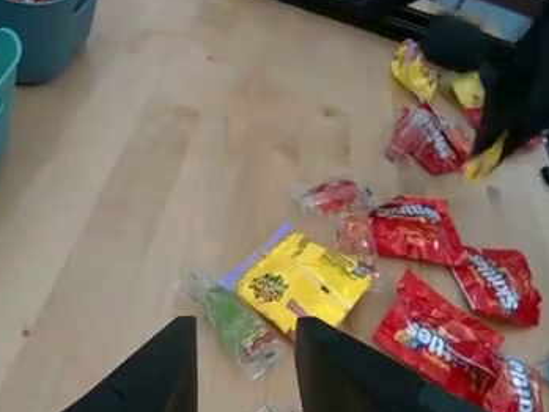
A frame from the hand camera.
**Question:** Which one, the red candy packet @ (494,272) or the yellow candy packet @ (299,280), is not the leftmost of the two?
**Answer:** the red candy packet

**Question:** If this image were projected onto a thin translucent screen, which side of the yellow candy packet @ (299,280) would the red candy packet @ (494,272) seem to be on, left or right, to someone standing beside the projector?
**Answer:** right

